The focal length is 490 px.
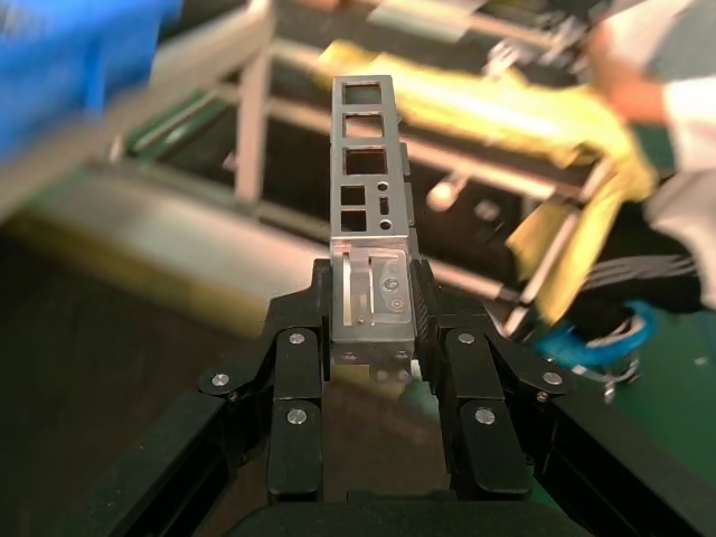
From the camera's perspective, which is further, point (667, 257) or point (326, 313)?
point (667, 257)

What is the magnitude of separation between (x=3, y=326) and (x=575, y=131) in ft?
2.909

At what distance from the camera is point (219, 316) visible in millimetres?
453

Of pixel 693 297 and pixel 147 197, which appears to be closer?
pixel 147 197

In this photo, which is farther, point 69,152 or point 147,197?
point 147,197

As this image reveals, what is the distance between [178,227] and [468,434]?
19.60 inches

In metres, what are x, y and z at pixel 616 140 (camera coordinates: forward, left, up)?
(0.868, -0.455, 0.225)

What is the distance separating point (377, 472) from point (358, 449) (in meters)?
0.022

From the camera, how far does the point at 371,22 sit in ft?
4.264

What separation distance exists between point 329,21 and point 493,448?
1316 mm

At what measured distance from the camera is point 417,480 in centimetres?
37.0

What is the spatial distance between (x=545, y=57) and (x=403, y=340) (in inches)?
53.59

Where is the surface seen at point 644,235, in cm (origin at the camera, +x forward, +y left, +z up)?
(102.8, -59.7, 6.8)

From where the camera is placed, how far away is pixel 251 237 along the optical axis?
1.883ft

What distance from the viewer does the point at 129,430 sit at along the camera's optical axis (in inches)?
13.82

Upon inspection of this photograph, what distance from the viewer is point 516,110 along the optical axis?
0.895m

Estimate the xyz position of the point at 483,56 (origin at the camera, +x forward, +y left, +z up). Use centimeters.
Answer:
(127.5, -32.6, 55.0)

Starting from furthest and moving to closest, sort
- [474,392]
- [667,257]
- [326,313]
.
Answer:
[667,257] > [326,313] > [474,392]

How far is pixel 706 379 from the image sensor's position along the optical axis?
57.52 inches

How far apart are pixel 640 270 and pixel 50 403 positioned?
41.90 inches

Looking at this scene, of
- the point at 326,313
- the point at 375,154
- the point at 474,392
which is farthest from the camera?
the point at 375,154

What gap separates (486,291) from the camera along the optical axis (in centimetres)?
123.3

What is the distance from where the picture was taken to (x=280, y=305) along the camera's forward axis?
0.451 feet
